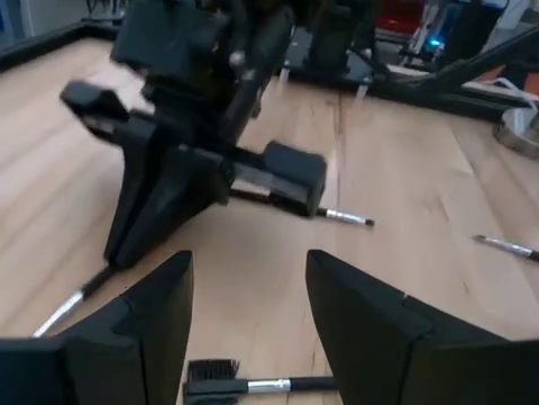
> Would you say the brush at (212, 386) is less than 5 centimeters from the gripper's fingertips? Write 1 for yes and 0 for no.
0
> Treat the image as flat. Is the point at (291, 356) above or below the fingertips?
below
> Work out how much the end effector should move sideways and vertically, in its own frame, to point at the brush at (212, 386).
1.3 centimeters left, then 8.1 centimeters down
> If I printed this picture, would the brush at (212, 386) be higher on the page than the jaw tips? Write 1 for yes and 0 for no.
0
